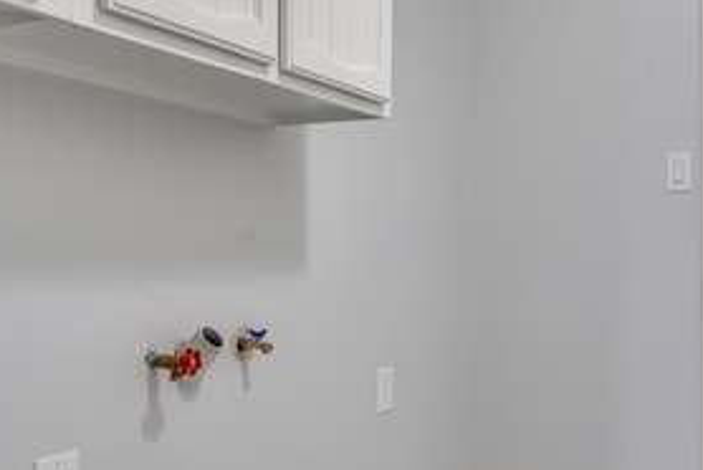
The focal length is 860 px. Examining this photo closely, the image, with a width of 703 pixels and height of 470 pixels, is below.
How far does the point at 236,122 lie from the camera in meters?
1.85

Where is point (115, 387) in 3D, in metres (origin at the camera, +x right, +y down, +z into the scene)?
(-0.40, 0.26, 1.56)

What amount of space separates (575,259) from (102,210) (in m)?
1.67

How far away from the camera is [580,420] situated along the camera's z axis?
2.73m

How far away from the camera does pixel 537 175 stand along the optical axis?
9.18 feet

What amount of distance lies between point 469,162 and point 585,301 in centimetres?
61

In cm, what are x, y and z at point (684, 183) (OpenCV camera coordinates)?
(102, -16, 254)

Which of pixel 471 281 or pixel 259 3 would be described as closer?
pixel 259 3

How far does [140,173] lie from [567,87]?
1611mm

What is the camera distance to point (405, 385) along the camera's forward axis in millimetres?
2515

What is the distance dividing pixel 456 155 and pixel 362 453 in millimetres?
1046

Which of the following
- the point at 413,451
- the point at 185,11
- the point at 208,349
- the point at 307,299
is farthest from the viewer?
the point at 413,451

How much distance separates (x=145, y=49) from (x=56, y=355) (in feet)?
1.69

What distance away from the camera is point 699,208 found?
8.25ft

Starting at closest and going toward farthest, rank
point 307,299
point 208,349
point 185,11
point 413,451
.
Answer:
point 185,11, point 208,349, point 307,299, point 413,451

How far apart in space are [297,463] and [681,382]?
4.08ft

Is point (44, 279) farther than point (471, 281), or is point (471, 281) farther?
point (471, 281)

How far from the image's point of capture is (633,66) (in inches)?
103

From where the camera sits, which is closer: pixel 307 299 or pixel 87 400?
pixel 87 400

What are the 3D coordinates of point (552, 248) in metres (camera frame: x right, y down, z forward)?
(0.66, 0.05, 2.77)

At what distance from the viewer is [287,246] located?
2017 millimetres

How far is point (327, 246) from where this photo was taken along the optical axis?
2.18 metres

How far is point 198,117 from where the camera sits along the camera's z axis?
1737mm
